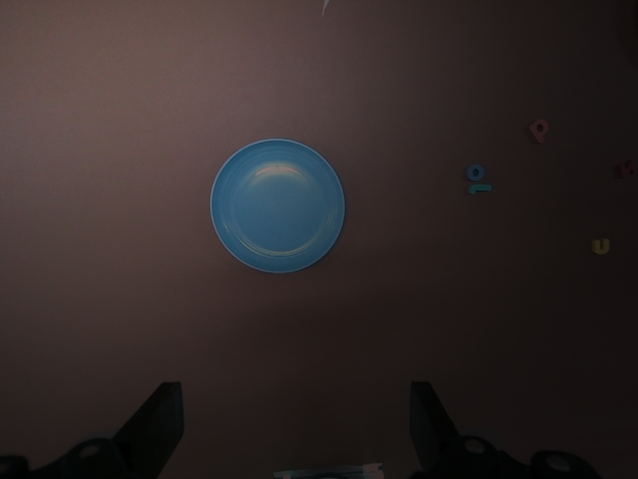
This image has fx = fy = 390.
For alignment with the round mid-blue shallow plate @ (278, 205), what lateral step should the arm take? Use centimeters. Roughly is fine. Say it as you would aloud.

six centimetres to the left

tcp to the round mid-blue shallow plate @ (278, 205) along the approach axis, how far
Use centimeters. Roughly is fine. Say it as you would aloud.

forty-three centimetres

